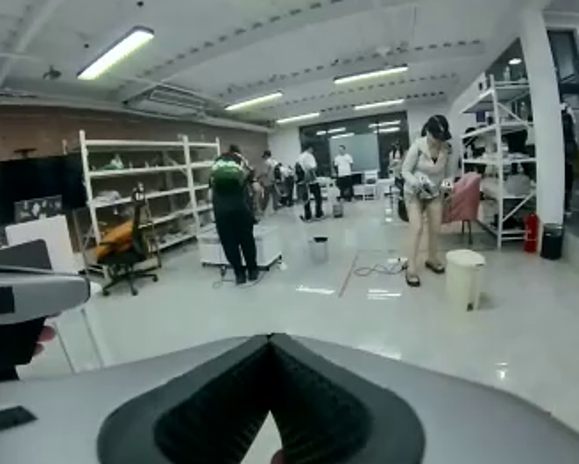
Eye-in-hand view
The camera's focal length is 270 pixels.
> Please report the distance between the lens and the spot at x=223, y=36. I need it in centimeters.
approximately 273.5 cm
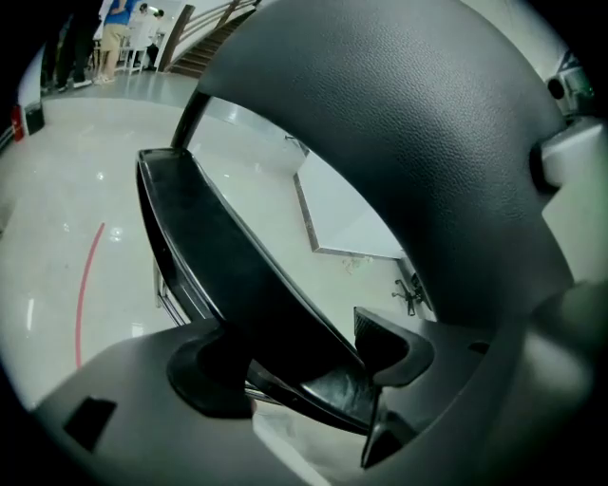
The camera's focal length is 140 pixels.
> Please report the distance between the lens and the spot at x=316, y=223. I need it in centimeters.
approximately 126.8 cm
